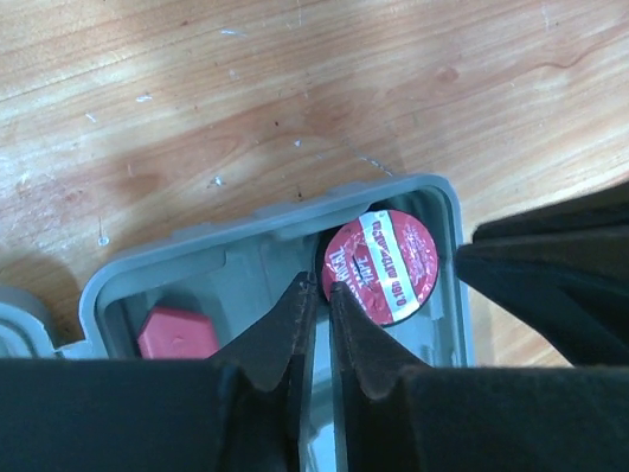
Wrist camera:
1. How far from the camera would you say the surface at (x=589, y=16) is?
18.7 cm
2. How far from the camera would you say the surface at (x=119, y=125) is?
13.7 cm
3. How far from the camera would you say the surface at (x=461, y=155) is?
18.1 cm
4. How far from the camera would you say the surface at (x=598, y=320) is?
9.3 cm
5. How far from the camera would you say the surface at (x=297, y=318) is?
10.5 cm
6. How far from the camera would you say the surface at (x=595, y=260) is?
8.3 cm
